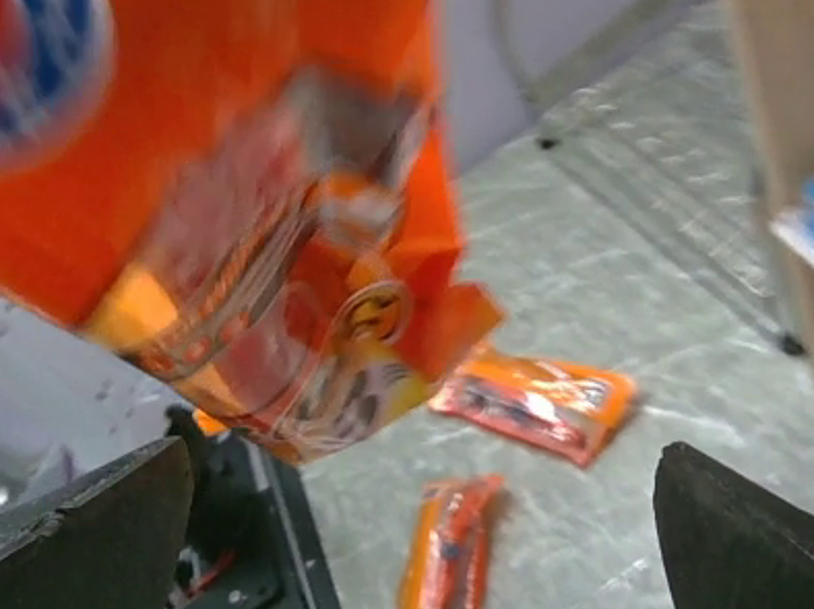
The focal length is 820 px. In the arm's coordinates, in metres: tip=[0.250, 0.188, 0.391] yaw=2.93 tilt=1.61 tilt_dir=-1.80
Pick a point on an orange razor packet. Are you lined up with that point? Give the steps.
Orange razor packet: pixel (441, 597)
Where the gripper would land, going straight down: (416, 457)
Gap right in the picture: about -0.178 m (measured parallel to the ground, though from here the point appears right of the landing spot)
Gap up in the picture: about 0.167 m (measured parallel to the ground, though from here the point appears below the landing spot)
Picture right, in the arm's axes = (cos(yaw), sin(yaw)) = (cos(2.93), sin(2.93)) = (-0.978, 0.210)
Picture up, in the arm's axes = (-sin(yaw), cos(yaw)) = (-0.210, -0.978)
Move = gap right * picture right + gap up * picture up = -0.178 * (-0.978, 0.210) + 0.167 * (-0.210, -0.978) = (0.139, -0.201) m
New position = tip + move = (0.250, 0.188) + (0.139, -0.201) = (0.389, -0.013) m
Length of the move = sqrt(0.139^2 + (-0.201)^2) = 0.244 m
Lined up (within 0.02 m)? 0.244 >= 0.02, so no
